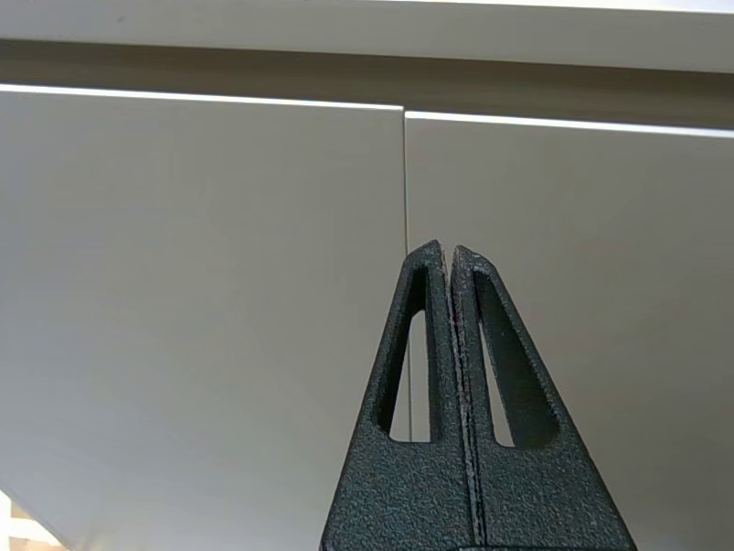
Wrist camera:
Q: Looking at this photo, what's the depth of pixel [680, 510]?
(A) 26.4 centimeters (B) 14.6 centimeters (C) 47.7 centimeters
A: (C) 47.7 centimeters
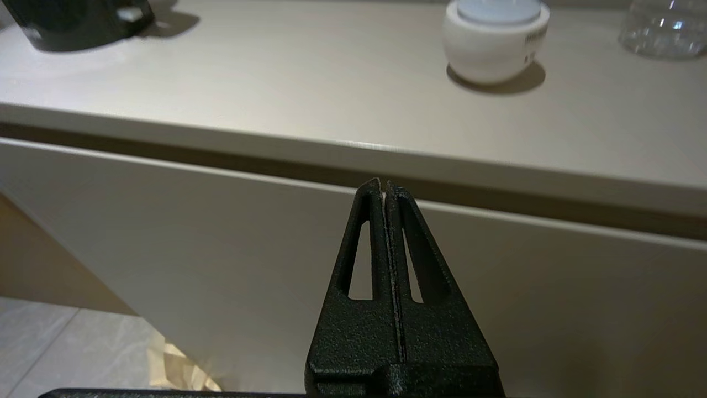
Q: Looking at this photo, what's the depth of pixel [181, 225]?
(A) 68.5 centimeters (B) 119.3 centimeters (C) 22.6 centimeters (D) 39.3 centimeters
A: (D) 39.3 centimeters
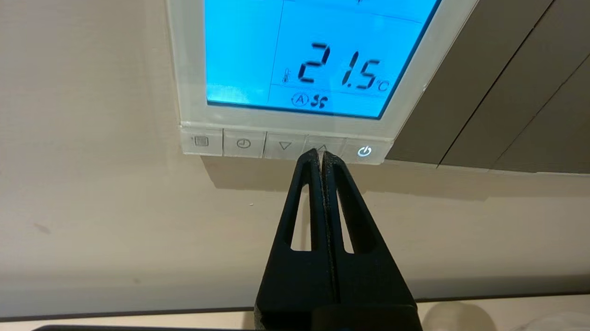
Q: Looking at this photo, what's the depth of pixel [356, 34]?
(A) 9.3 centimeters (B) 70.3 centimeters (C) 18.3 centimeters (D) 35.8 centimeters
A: (A) 9.3 centimeters
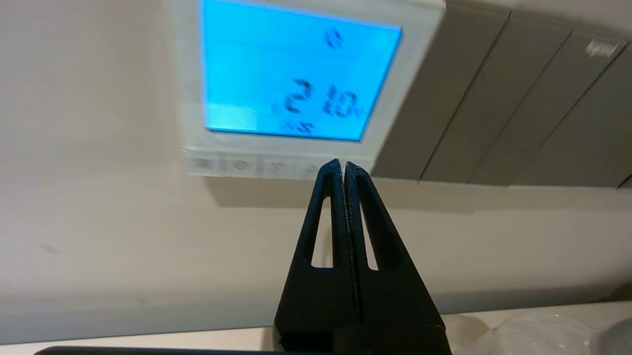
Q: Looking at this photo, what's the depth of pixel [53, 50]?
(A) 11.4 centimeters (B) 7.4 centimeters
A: (A) 11.4 centimeters
